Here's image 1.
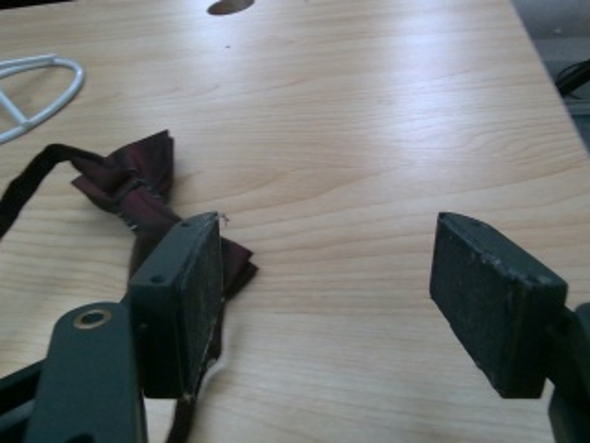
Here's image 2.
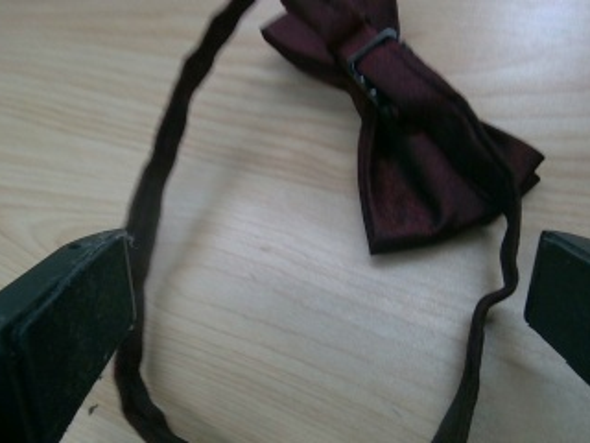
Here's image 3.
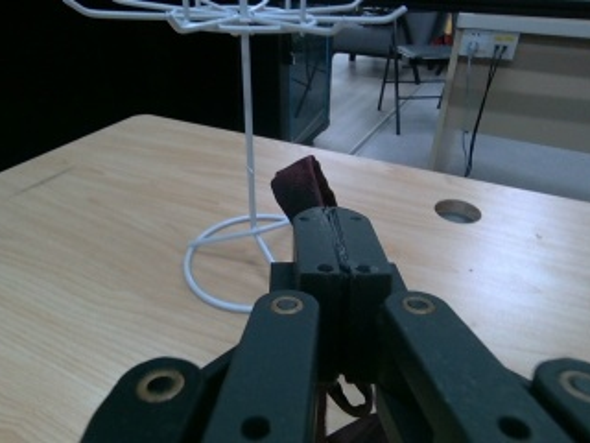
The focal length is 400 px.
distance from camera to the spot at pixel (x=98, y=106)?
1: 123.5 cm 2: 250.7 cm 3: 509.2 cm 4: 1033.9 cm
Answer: 1: 123.5 cm
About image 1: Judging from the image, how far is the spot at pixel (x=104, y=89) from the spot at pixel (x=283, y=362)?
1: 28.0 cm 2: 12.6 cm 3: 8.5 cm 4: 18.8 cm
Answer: 1: 28.0 cm
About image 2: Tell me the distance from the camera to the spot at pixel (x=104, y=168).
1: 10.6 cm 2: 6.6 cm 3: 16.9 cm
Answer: 3: 16.9 cm
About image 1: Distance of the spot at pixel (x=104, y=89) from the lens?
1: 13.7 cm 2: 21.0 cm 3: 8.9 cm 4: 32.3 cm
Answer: 4: 32.3 cm
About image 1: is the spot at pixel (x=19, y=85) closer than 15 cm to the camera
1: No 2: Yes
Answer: 1: No
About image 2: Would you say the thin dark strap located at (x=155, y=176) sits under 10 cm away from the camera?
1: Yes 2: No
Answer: 2: No
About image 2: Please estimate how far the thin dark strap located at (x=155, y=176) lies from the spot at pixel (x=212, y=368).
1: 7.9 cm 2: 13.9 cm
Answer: 1: 7.9 cm
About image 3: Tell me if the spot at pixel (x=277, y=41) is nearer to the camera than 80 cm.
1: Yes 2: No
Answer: 2: No
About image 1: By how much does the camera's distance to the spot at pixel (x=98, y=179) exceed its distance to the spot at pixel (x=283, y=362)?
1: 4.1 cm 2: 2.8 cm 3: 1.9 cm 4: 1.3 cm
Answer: 1: 4.1 cm
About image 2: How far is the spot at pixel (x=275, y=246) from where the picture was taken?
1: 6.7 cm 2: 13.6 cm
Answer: 2: 13.6 cm
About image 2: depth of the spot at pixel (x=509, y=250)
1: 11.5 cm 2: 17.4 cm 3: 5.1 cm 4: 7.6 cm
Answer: 1: 11.5 cm
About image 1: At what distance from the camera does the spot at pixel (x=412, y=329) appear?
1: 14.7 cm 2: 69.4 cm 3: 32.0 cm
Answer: 1: 14.7 cm
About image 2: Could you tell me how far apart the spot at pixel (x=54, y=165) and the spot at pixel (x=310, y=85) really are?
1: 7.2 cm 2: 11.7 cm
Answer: 2: 11.7 cm
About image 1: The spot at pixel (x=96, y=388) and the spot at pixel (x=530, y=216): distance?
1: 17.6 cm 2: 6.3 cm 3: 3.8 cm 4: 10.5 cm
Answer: 1: 17.6 cm
